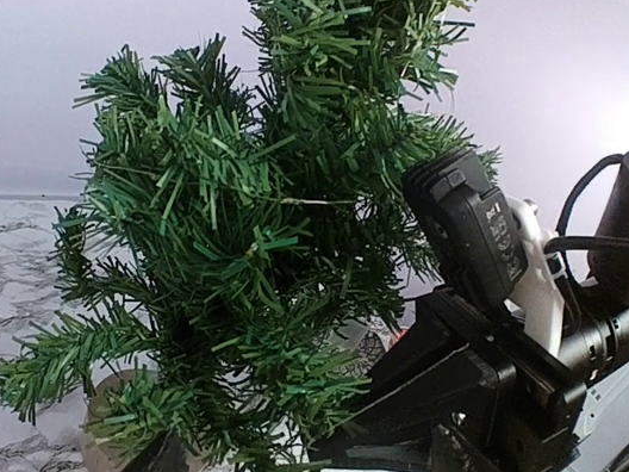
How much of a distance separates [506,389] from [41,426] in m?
0.338

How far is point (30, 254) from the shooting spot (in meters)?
0.403

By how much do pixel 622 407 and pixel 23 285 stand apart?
0.973 metres

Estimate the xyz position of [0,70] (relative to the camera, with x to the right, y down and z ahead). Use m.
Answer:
(-0.402, -0.216, 0.378)

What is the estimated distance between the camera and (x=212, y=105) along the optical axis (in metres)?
0.185

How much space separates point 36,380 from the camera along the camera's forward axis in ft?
0.457

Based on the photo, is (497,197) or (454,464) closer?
(454,464)

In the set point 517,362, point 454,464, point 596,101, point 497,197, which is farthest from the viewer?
point 596,101

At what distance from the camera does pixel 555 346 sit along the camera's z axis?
14.2 centimetres

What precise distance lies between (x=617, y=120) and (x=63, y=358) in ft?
2.767

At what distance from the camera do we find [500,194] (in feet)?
0.397

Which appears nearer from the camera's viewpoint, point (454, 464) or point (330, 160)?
point (454, 464)

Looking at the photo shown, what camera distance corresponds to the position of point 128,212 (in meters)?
0.136

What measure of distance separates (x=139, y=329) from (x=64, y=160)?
474mm

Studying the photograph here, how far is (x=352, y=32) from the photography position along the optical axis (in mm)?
152

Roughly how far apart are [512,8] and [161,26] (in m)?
0.673

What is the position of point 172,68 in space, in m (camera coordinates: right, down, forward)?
(-0.071, -0.084, 0.182)

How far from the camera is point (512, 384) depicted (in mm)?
141

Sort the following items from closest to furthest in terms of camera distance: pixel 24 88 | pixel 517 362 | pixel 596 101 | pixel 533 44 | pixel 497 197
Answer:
pixel 497 197
pixel 517 362
pixel 24 88
pixel 596 101
pixel 533 44

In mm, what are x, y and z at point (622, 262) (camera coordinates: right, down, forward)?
(140, 11, 146)

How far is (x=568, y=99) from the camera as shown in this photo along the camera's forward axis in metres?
0.628

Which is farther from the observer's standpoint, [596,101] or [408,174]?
[596,101]

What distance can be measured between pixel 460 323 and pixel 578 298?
61 millimetres
